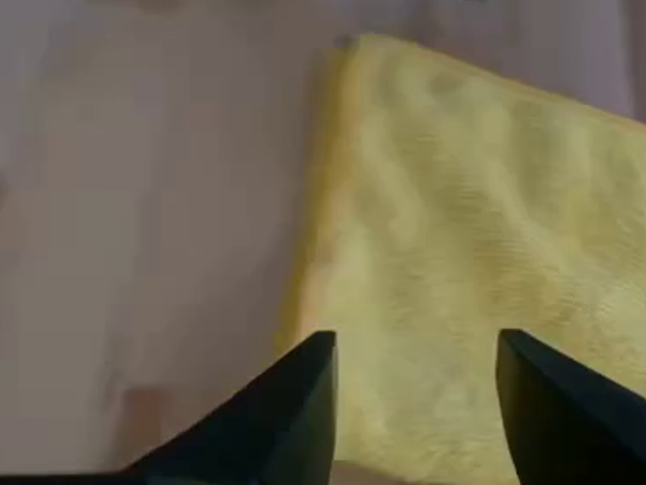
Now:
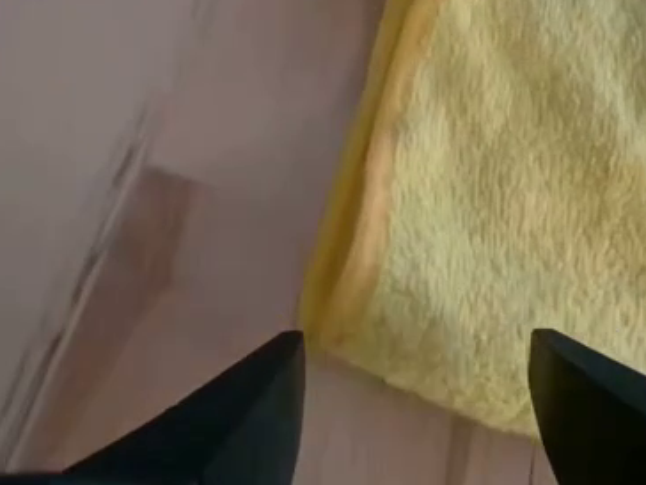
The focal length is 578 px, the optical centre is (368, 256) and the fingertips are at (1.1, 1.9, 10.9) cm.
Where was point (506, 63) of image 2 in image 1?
[412, 180]
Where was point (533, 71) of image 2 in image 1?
[434, 184]
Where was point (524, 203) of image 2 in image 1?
[434, 297]
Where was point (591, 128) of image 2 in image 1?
[487, 225]
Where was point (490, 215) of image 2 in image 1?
[407, 312]
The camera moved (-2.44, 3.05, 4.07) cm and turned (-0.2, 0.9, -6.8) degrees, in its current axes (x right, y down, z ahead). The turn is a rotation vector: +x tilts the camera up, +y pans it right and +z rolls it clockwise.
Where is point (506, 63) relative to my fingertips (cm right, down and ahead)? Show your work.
Match in image 1: (412, 180)
Lens distortion: small
With the camera's turn undone = (412, 180) rotated by (0.2, -0.9, 6.8) degrees = (412, 183)
Parallax in y = 183 − 63 = 120 px
Pixels from centre = 183 − 256 = -73 px
Depth = (focal length × move down − pixels from centre × move ahead) ÷ parallax = (578 × 3.05 − (-73) × 4.07) ÷ 120 = (1762.9 − (-297.11)) ÷ 120 = 2060.01 ÷ 120 = 17.2 cm
Right of the camera = (x − centre x) × depth ÷ focal length = (506 − 368) × 17.2 ÷ 578 = 4.1 cm
Down from the camera = (y − centre y) × depth ÷ focal length = (63 − 256) × 17.2 ÷ 578 = -5.7 cm
Offset = (right, down, depth) − fingertips = (4.1, -5.7, 17.2) − (1.1, 1.9, 10.9) = (3.0, -7.6, 6.3) cm
Between the fingers? no
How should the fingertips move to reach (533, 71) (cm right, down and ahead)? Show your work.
Match in image 1: (434, 184)
Lens distortion: small
With the camera's turn undone = (434, 184) rotated by (0.2, -0.9, 6.8) degrees = (433, 190)
Parallax in y = 190 − 71 = 119 px
Pixels from centre = 190 − 256 = -66 px
Depth = (focal length × move down − pixels from centre × move ahead) ÷ parallax = (578 × 3.05 − (-66) × 4.07) ÷ 119 = (1762.9 − (-268.62)) ÷ 119 = 2031.52 ÷ 119 = 17.1 cm
Right of the camera = (x − centre x) × depth ÷ focal length = (533 − 368) × 17.1 ÷ 578 = 4.9 cm
Down from the camera = (y − centre y) × depth ÷ focal length = (71 − 256) × 17.1 ÷ 578 = -5.5 cm
Offset = (right, down, depth) − fingertips = (4.9, -5.5, 17.1) − (1.1, 1.9, 10.9) = (3.8, -7.4, 6.2) cm
Between the fingers? no
